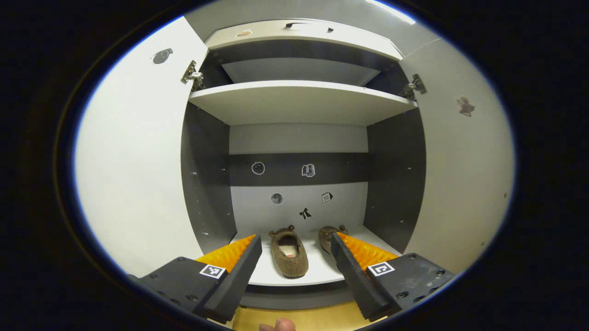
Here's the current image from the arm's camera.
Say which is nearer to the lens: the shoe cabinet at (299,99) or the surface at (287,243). The shoe cabinet at (299,99).
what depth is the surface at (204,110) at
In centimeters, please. 28.5 centimeters.
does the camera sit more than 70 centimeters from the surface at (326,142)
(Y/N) N.
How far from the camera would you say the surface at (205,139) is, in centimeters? 30.4 centimeters.
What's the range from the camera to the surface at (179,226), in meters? 0.166 meters.
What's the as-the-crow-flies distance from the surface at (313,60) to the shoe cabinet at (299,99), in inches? 7.0 inches.
